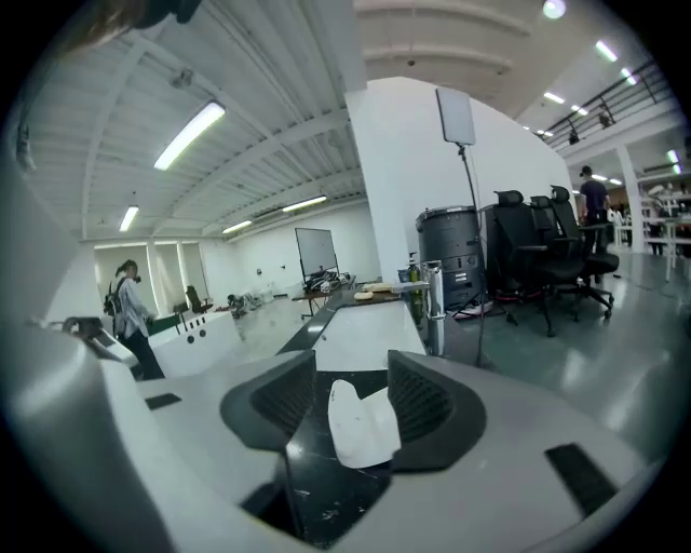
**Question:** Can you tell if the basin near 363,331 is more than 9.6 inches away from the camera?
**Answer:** yes

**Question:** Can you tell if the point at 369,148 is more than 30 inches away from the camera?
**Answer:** yes

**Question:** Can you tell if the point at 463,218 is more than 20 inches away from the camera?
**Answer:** yes

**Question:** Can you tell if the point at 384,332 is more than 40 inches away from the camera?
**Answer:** no

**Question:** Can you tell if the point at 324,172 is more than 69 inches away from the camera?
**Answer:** yes

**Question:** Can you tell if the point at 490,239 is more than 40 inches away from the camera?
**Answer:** yes

